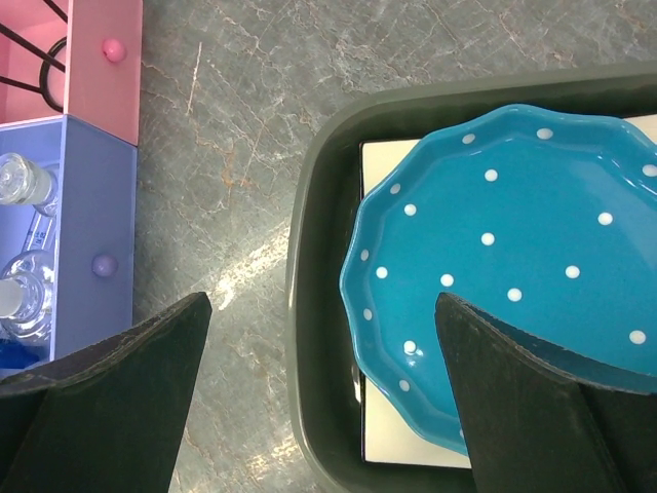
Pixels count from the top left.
Is the tool tip left of the bottles located at (23, 185)? Answer yes or no.

no

Find the distance between the grey tub located at (313, 339) and the camera. Use cm. Round it.

27 cm

Along the line the hand is pointing, how far ahead of the fingertips does the plate located at (513, 257) lie, in cm? Round it.

6 cm

How far do I shift left or right to line up with the pink bin located at (103, 62), in cm? Round it.

19 cm left

The plate located at (513, 257), left or right of the fingertips, and how much, in cm? Round it.

11 cm right

how far forward along the approach axis is the bottles located at (23, 185) relative to the finger tips
Use cm. Round it.

14 cm

